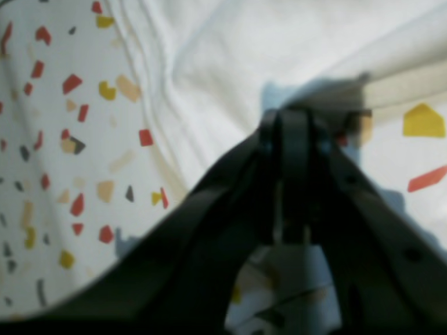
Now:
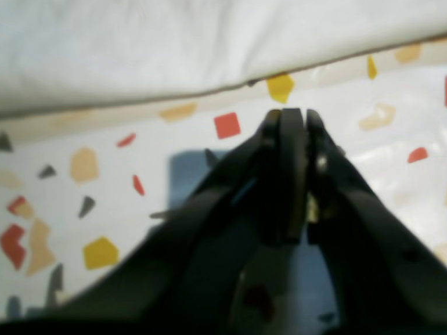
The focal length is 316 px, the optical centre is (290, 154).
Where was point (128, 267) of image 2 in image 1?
on the gripper
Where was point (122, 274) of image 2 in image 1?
on the gripper
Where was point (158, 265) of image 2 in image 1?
on the gripper
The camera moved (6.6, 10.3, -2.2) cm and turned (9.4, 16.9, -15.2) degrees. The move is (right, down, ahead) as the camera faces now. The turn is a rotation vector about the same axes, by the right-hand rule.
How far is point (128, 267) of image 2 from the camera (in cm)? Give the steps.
Same point in image 1: it moves with the camera, so can't triangulate
Estimated depth: about 5.8 cm
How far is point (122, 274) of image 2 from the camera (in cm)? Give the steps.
Same point in image 1: it moves with the camera, so can't triangulate
Estimated depth: about 5.7 cm
